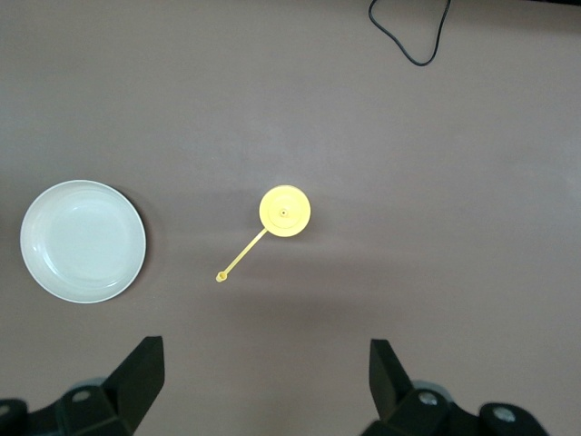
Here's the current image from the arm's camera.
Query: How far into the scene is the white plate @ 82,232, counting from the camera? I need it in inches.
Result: It's roughly 23 inches from the lens.
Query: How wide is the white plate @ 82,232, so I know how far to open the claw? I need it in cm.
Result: It's about 19 centimetres across.
